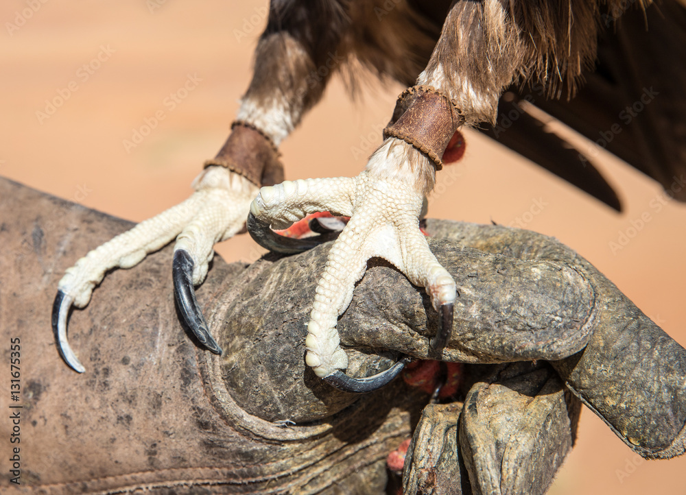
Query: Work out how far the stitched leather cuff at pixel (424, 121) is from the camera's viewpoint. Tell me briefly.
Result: I'd say 180 mm.
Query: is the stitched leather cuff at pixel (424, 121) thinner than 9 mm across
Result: no
